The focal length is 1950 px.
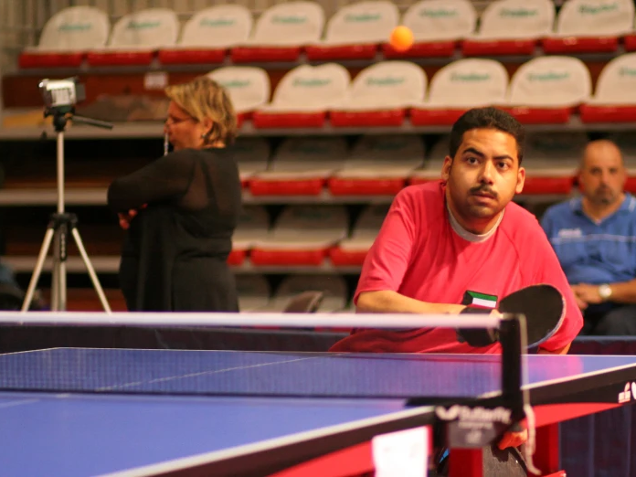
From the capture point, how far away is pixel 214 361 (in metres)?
4.68

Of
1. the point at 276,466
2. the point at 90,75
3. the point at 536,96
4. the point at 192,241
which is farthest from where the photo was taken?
the point at 90,75

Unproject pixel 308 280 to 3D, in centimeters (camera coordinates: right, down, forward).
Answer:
(-7, 29, 1377)

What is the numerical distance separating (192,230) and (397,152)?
6.44 metres

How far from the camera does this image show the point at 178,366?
449 centimetres

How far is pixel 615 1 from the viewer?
1374 centimetres

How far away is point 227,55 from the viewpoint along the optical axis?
15.0 m

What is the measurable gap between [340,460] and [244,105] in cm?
1161

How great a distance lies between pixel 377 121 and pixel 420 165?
546 mm

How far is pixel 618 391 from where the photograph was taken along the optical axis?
152 inches

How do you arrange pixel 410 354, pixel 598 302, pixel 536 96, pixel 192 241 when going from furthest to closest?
pixel 536 96
pixel 598 302
pixel 192 241
pixel 410 354

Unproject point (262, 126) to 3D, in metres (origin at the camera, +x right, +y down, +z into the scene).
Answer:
(-0.39, -0.78, 13.69)

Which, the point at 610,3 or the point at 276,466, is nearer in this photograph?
the point at 276,466

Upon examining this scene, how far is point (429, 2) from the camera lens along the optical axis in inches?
575

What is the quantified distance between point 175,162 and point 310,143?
696cm

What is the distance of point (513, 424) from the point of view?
3160 millimetres

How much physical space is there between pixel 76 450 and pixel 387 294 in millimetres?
2250

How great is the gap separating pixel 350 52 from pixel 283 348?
7.34 meters

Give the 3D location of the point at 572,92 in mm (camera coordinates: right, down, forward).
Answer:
(1718, -984, 13162)

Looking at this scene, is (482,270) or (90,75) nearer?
(482,270)

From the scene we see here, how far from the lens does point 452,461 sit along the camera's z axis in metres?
3.53

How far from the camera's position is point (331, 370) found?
13.4ft

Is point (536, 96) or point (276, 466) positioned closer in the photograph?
point (276, 466)
